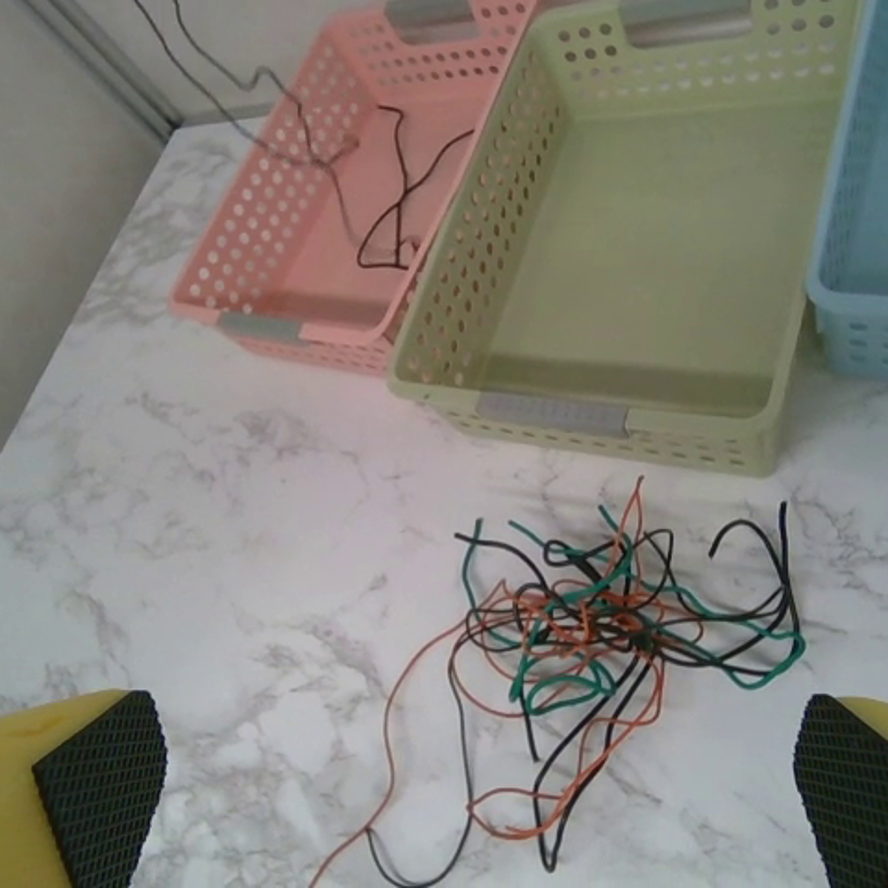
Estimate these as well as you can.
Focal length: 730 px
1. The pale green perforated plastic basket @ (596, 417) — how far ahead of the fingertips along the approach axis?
248 mm from the fingertips.
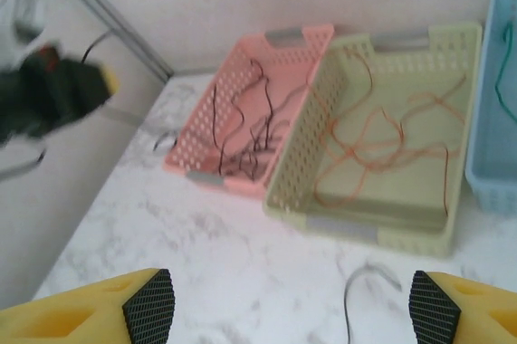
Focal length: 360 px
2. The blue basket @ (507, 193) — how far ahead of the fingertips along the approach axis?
202 mm from the fingertips.
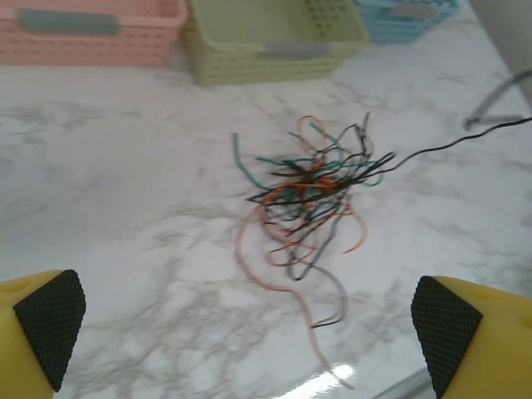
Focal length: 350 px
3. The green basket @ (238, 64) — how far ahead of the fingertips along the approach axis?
333 mm from the fingertips.
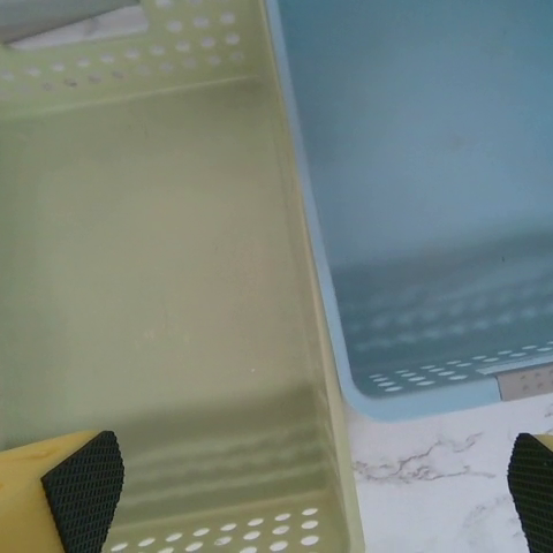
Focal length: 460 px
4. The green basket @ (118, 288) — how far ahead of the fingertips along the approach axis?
180 mm from the fingertips.
